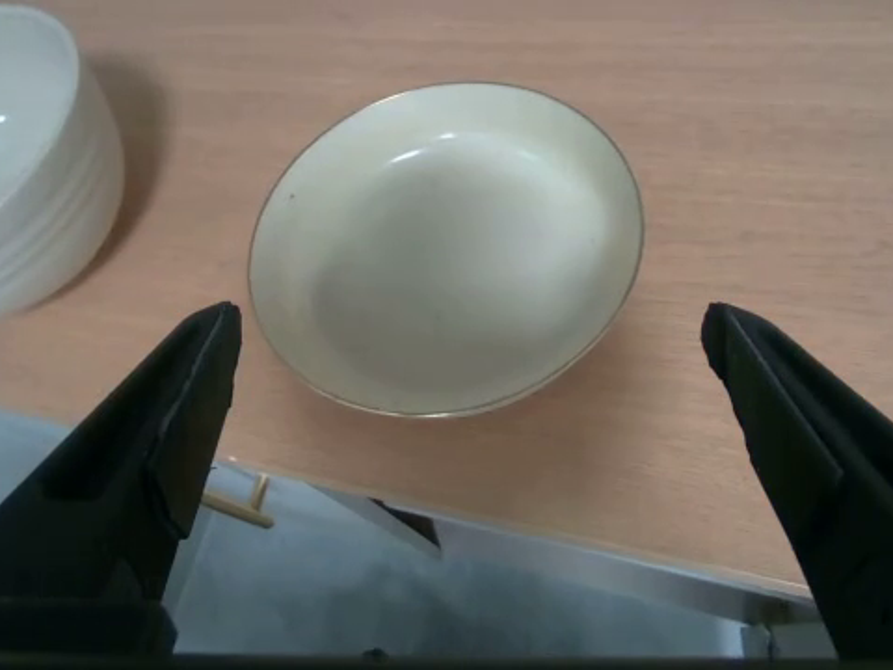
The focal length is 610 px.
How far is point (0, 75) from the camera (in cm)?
27.9
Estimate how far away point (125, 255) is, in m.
0.283
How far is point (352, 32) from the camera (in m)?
0.332
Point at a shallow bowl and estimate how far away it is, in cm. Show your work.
Pixel: (443, 242)
Edges: (252, 250), (640, 250)
Apparent size = 640 - 252 = 388 px
Real size ≈ 14.7 cm
Distance = focal length × real size / apparent size = 610 × 14.7 / 388 = 23.1 cm
